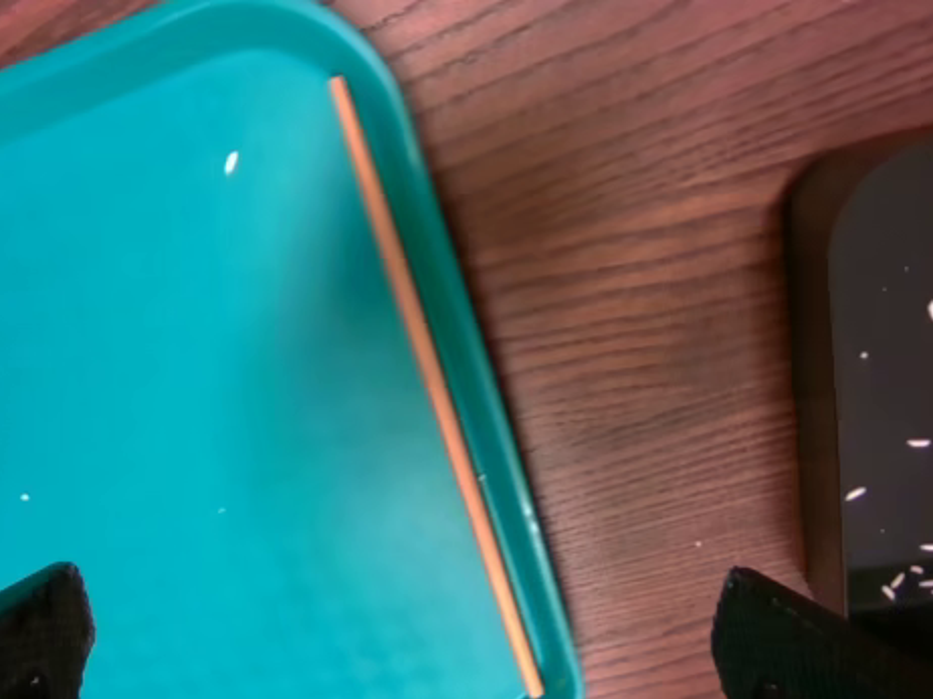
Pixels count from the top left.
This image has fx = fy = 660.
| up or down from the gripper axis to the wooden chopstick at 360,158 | up |
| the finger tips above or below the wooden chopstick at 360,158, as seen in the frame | below |
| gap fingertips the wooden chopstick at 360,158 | 14 centimetres |
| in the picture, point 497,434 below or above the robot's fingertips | above |
